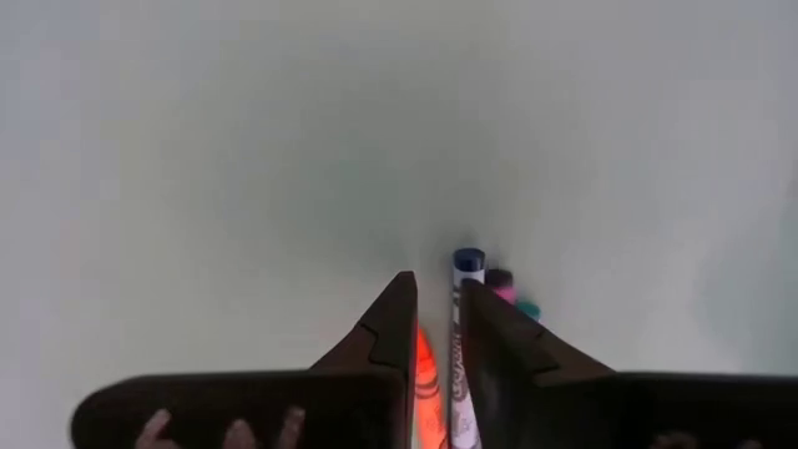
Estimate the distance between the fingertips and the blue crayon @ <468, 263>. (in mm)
approx 12 mm

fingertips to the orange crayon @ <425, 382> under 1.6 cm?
no

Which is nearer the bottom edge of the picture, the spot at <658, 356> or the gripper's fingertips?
the spot at <658, 356>

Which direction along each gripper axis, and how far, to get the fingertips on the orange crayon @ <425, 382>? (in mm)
4 mm to the left; 36 mm down; 8 mm forward

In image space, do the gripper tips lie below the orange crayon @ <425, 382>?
no

